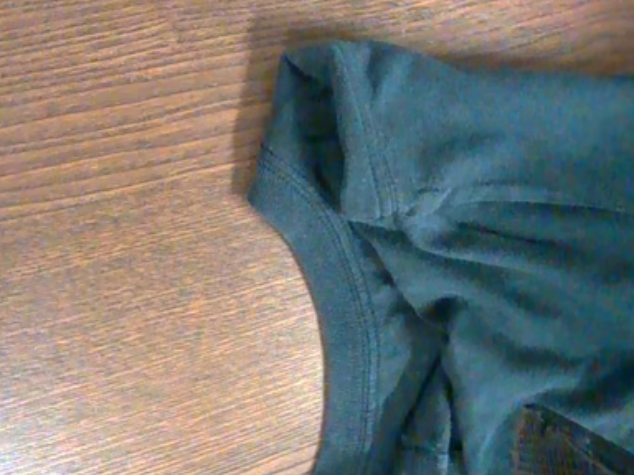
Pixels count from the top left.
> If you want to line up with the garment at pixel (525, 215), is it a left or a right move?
The garment at pixel (525, 215)? right.
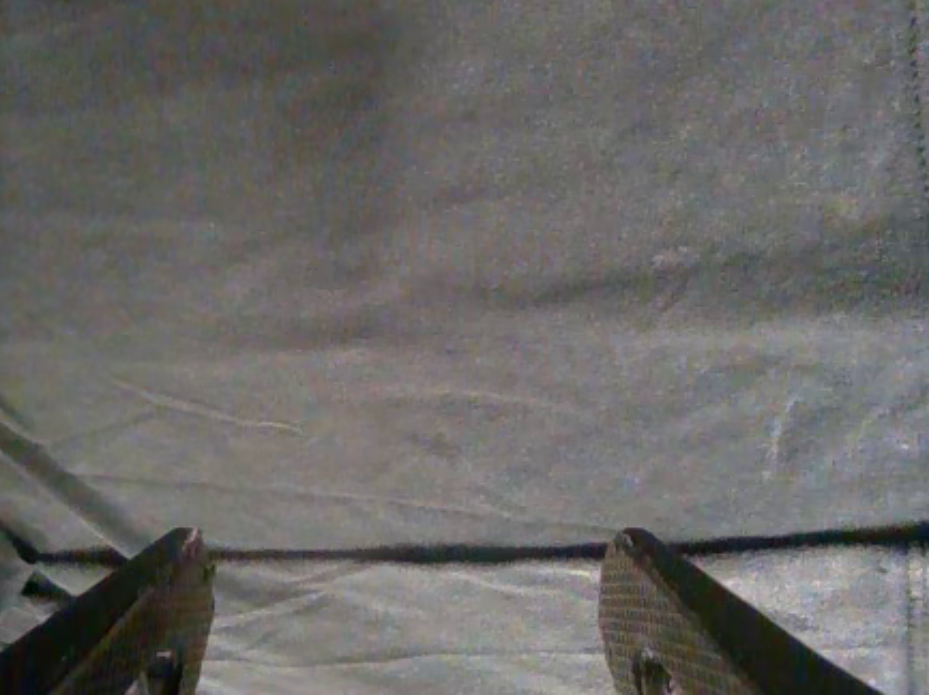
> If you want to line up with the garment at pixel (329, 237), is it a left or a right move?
The garment at pixel (329, 237)? left.
